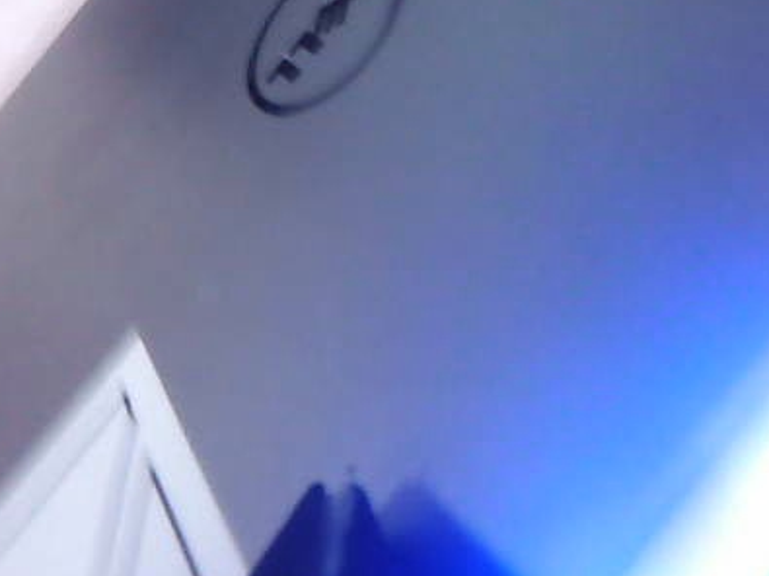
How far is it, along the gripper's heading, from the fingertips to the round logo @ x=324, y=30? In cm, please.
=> Roughly 8.9cm
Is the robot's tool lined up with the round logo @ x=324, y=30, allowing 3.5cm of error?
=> Yes
